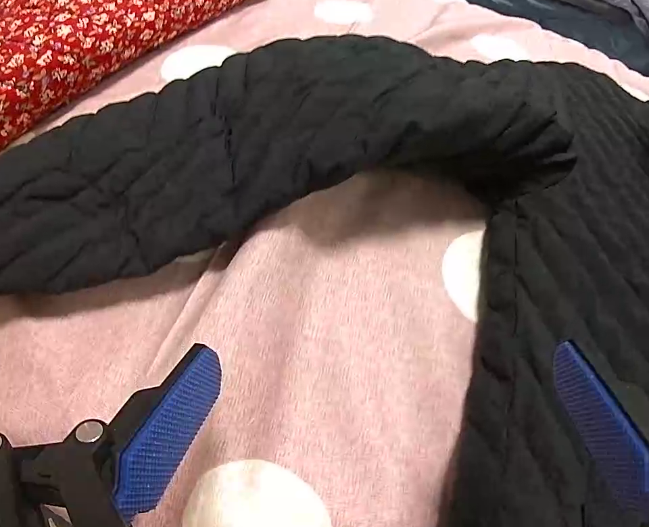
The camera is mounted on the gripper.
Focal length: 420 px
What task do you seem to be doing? I seem to be handling a garment laid out on a bed-like surface, perhaps to fold it.
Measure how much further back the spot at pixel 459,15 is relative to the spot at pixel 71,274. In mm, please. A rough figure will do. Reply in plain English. 254mm.
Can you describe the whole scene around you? A soft pink cloth with large white spots covers the surface below me, and a black quilted garment is spread over it with its sleeve reaching to the left. A red fabric item with a small floral pattern is at the top left, and some dark fabric is at the top right. My two gripper fingers, with blue textured pads, are visible near the bottom.
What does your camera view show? A black quilted garment with one sleeve stretched out lies on a pink cloth with white spots, with the blue-padded jaws of my gripper in front.
